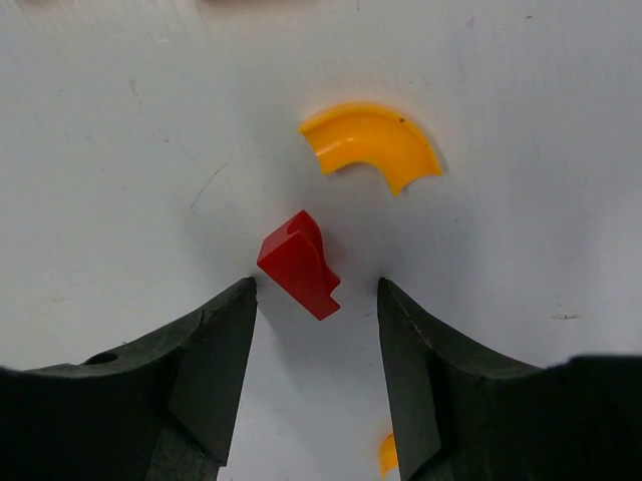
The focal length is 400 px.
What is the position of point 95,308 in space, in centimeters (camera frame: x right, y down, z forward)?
(-9.5, 2.8, 15.9)

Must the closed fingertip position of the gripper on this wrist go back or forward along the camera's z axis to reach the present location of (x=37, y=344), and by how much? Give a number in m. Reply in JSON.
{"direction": "forward", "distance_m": 0.022}

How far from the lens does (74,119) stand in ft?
0.391

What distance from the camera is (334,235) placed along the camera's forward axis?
0.137m

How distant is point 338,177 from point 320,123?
0.064 feet

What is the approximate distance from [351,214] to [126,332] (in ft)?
0.359

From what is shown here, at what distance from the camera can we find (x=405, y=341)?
0.090m

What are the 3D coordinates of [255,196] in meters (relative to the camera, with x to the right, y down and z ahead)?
(-0.024, -0.014, 0.130)

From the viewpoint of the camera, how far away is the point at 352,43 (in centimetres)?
10.5

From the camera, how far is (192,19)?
0.104 m

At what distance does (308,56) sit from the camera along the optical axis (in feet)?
0.353

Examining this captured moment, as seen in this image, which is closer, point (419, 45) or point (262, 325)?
point (419, 45)

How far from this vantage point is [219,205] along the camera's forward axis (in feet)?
0.434

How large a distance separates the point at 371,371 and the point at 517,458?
13.2cm

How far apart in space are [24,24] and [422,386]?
136 mm

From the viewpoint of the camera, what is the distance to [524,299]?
0.484ft

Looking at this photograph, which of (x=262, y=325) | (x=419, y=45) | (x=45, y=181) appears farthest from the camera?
(x=262, y=325)

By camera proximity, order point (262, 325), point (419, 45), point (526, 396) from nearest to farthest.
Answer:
1. point (526, 396)
2. point (419, 45)
3. point (262, 325)

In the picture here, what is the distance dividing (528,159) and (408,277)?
0.056 meters

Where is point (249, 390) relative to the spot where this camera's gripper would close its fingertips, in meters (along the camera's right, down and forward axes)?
(-0.032, 0.052, 0.032)

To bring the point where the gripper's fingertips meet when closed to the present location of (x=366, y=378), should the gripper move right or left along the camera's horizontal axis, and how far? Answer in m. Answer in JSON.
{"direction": "right", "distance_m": 0.022}

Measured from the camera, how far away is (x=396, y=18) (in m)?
0.102

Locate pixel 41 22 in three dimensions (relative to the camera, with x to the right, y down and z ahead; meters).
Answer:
(-0.078, -0.059, 0.106)

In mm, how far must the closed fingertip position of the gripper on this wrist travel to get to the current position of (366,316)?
24

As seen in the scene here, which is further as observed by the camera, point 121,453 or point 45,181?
point 45,181

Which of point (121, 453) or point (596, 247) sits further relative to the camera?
point (596, 247)

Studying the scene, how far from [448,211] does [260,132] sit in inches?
2.59
